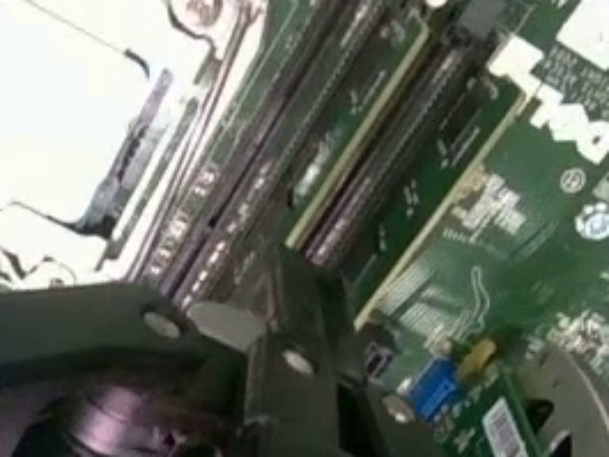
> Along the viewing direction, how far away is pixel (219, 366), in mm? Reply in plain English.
Looks like 124 mm.
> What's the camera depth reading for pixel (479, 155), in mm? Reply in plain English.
Close to 169 mm.
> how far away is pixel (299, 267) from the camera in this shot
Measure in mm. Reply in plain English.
Its depth is about 161 mm.
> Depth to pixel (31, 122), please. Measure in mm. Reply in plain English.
Roughly 188 mm.
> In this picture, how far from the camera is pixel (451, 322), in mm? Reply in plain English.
218 mm, roughly.
